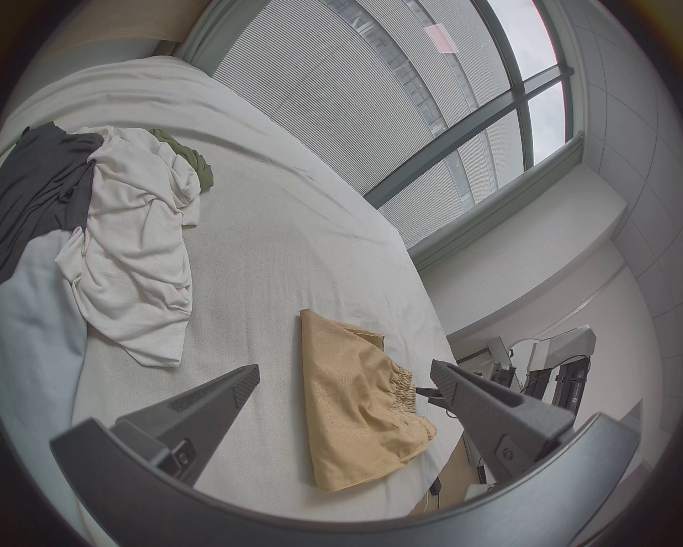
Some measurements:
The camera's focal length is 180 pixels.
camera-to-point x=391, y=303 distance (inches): 23
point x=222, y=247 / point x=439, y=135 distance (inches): 62
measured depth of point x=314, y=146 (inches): 40
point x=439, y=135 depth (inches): 42
